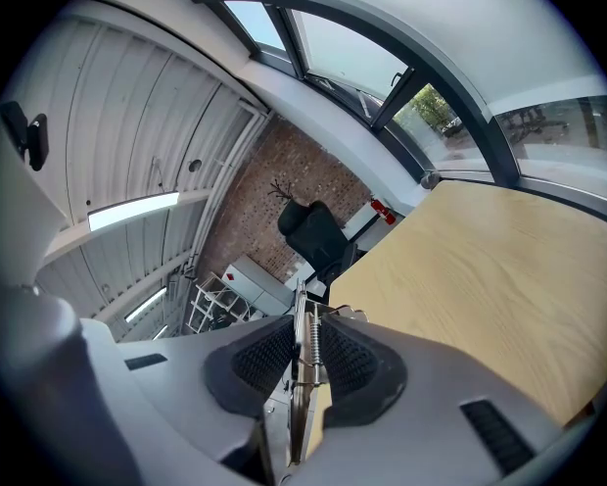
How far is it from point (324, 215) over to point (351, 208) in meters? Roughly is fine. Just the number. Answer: 1.7
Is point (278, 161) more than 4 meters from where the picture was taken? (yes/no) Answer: no
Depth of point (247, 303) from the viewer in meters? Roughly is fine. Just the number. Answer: 3.6
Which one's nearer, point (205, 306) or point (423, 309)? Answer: point (423, 309)
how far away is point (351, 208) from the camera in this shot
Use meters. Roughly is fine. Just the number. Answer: 2.5
